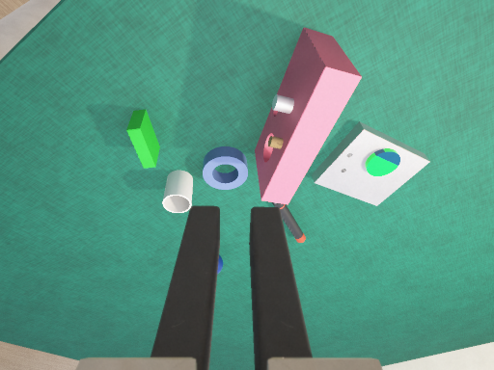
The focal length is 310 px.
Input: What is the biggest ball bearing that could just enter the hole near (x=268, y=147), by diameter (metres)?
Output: 0.031 metres
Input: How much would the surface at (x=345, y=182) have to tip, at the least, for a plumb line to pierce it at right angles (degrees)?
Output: 0°
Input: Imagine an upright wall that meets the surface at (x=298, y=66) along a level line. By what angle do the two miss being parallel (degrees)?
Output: 0°
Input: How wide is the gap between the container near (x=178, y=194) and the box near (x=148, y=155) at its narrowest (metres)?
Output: 0.040 metres
